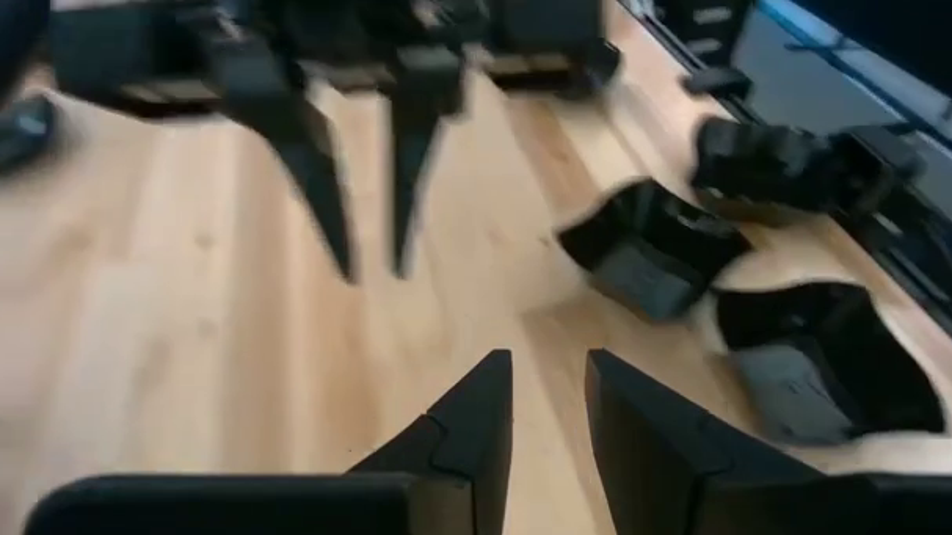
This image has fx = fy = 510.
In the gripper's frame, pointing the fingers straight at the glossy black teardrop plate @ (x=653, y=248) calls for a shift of 0.085 meters right and 0.033 meters down.
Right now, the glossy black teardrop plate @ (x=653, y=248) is 0.240 meters from the gripper tips.
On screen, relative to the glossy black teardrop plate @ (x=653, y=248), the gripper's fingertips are lower.
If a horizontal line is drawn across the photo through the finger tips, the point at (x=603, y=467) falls below it.
